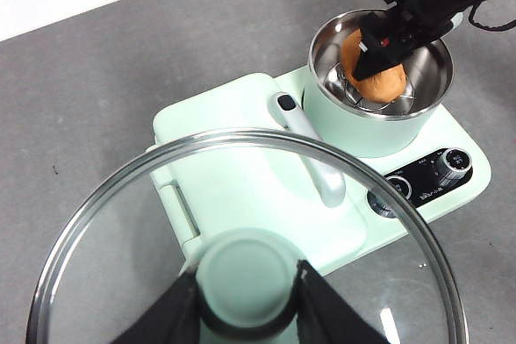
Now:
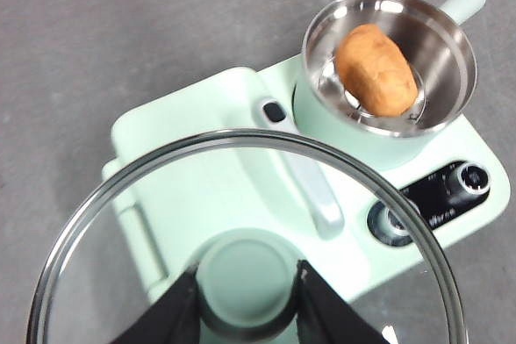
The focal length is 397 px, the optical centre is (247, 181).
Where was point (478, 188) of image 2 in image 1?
[462, 168]
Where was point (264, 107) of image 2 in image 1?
[278, 99]
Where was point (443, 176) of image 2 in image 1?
[432, 161]
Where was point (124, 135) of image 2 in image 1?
[163, 125]
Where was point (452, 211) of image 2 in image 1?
[440, 189]
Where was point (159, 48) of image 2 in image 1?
[188, 64]
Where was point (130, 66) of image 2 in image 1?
[164, 78]
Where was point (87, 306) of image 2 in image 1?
[127, 271]
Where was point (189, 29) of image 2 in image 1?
[214, 49]
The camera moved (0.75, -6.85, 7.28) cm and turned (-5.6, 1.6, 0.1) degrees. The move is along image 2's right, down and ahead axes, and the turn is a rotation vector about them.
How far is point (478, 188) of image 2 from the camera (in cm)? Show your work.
In image 1: (462, 168)
Lens distortion: small
With the camera's turn undone = (462, 168) rotated by (5.6, -1.6, -0.1) degrees = (449, 129)
Shift in y = 129 - 188 = -59 px
Pixels from centre = 129 - 181 = -52 px
Depth = (focal length * move down - pixels from centre * move ahead) / shift = (397 * (-6.85) - (-52) * 7.28) / (-59) = (-2719.45 - (-378.56)) / (-59) = -2340.89 / (-59) = 39.7 cm
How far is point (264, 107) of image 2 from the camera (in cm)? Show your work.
In image 1: (278, 99)
Lens distortion: small
With the camera's turn undone = (278, 99) rotated by (5.6, -1.6, -0.1) degrees = (267, 58)
Shift in y = 58 - 107 = -49 px
Pixels from centre = 58 - 181 = -123 px
Depth = (focal length * move down - pixels from centre * move ahead) / shift = (397 * (-6.85) - (-123) * 7.28) / (-49) = (-2719.45 - (-895.44)) / (-49) = -1824.01 / (-49) = 37.2 cm
